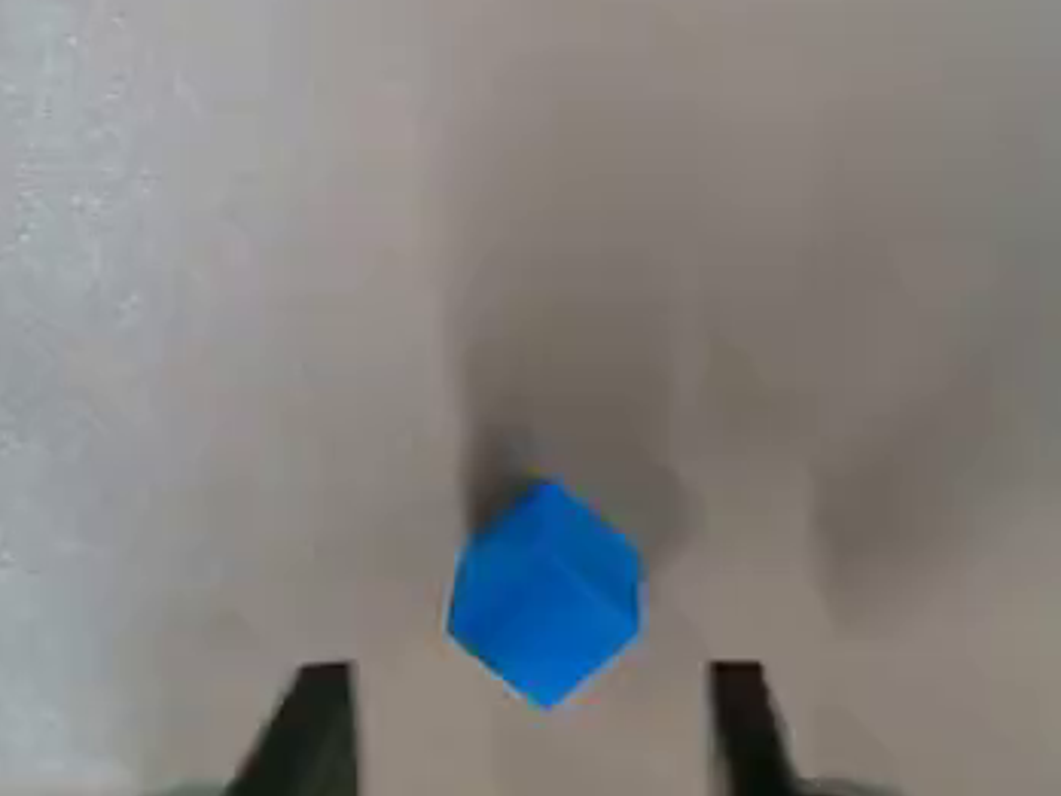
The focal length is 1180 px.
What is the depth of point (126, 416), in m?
0.171
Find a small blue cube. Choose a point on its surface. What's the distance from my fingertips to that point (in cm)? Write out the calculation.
Where the fingertips would meet: pixel (539, 708), depth ~ 15.6 cm
Small blue cube: pixel (550, 580), depth ~ 15.7 cm
Ahead = object depth - fingertip depth = 15.7 - 15.6 = 0.1 cm
Right of the fingertips ~ 0.1 cm
Down from the fingertips ~ -1.7 cm
Total distance = sqrt(ahead**2 + right**2 + down**2) = sqrt(0.1**2 + 0.1**2 + (-1.7)**2) = 1.7 cm
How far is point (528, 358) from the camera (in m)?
0.167
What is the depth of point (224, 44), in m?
0.151
